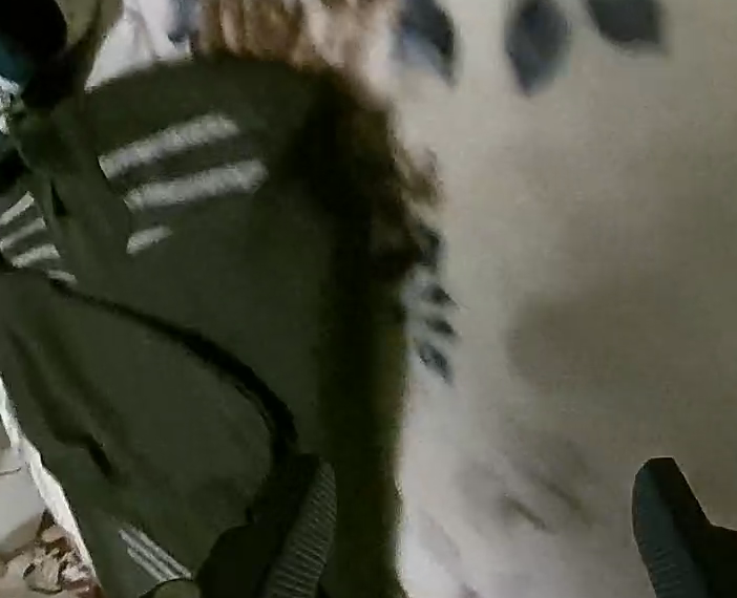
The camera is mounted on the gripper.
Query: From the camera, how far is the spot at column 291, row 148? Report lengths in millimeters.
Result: roughly 173 millimeters
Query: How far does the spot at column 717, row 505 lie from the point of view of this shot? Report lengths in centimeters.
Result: roughly 13 centimeters
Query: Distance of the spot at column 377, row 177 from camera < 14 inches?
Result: yes
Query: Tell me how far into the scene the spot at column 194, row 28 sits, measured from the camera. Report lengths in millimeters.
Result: roughly 214 millimeters
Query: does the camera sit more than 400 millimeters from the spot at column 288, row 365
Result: no
